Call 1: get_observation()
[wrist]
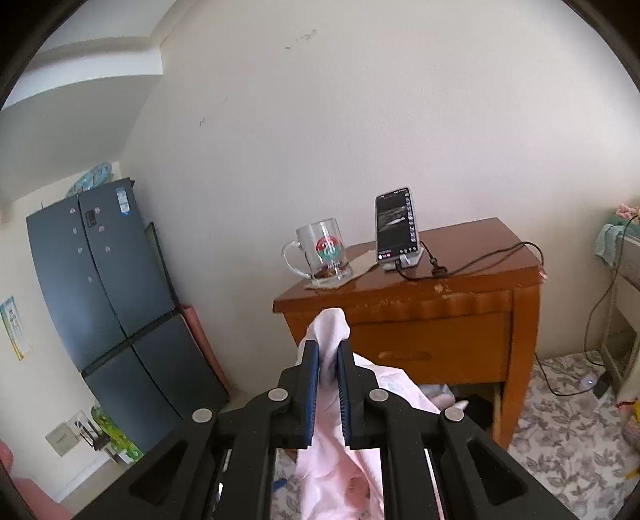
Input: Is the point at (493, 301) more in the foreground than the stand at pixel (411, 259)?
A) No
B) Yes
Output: B) Yes
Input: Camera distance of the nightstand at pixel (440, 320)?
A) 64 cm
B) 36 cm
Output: B) 36 cm
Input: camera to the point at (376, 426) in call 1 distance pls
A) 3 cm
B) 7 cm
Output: B) 7 cm
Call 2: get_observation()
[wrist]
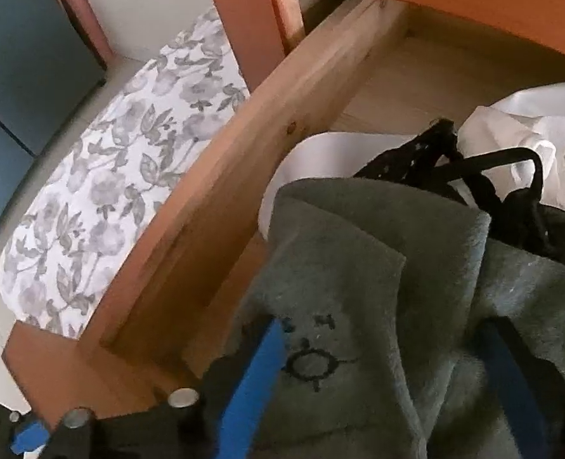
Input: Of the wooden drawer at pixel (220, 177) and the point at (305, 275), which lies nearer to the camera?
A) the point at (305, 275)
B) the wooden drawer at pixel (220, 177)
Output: A) the point at (305, 275)
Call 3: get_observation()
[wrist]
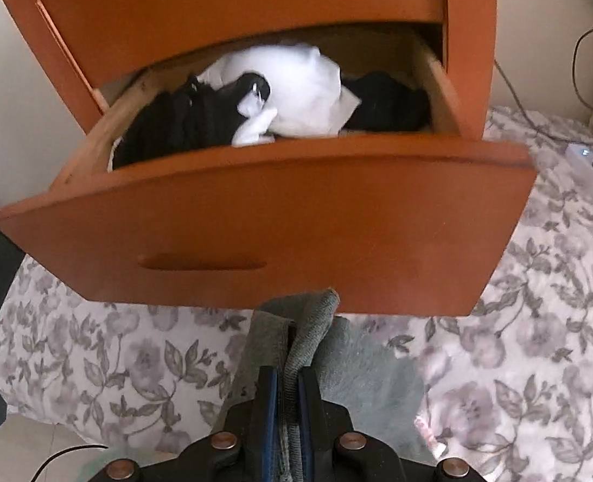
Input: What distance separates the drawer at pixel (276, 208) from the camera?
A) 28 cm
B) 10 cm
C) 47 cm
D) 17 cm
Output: D) 17 cm
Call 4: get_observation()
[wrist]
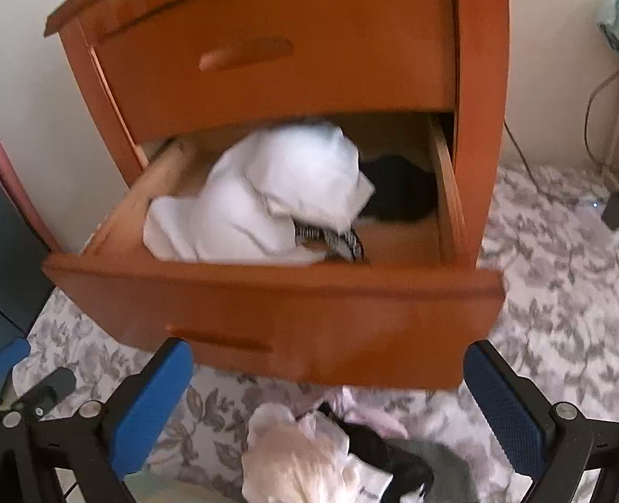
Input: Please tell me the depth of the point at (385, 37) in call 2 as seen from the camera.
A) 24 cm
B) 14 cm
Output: A) 24 cm
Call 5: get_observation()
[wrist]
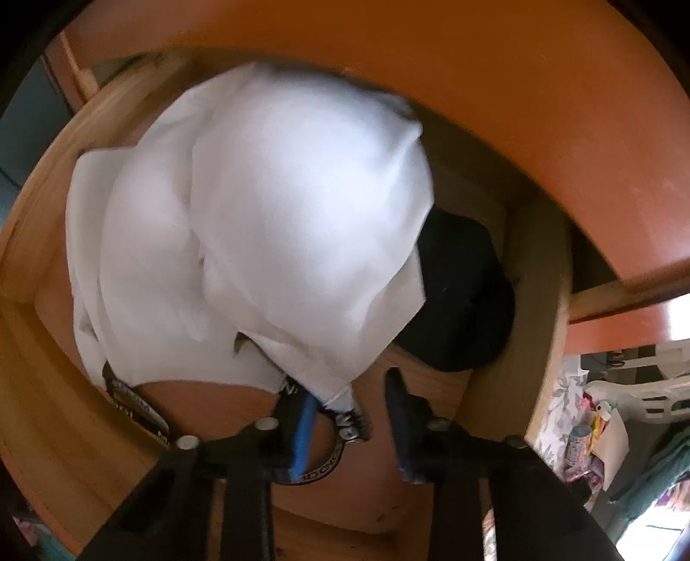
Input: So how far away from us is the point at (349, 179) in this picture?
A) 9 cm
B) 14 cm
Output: A) 9 cm
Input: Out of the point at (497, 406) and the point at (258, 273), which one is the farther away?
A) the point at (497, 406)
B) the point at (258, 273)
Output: A) the point at (497, 406)
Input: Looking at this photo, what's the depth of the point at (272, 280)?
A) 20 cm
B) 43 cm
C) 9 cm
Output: C) 9 cm
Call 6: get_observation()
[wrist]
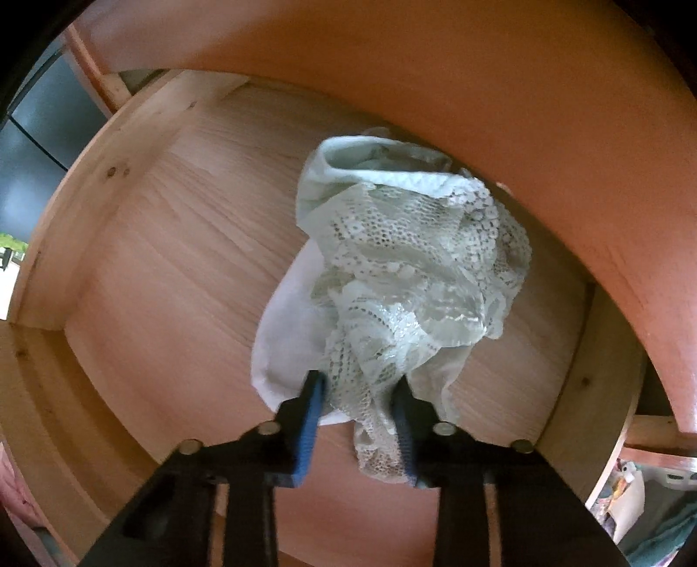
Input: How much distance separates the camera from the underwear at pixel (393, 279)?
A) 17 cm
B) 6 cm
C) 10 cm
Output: C) 10 cm
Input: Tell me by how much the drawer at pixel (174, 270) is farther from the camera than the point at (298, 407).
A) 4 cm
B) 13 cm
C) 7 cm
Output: A) 4 cm
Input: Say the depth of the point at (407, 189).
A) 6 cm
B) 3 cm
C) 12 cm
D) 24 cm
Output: C) 12 cm
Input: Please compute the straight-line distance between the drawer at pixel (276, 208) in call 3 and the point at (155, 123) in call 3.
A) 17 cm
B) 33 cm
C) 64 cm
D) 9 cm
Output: A) 17 cm
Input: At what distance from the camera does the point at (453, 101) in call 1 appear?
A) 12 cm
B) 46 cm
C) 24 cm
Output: B) 46 cm
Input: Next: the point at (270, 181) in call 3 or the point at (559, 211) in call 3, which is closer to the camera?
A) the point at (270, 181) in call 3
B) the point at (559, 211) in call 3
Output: A) the point at (270, 181) in call 3
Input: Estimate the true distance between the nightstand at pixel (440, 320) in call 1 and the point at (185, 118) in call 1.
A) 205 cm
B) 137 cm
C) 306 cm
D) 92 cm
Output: B) 137 cm
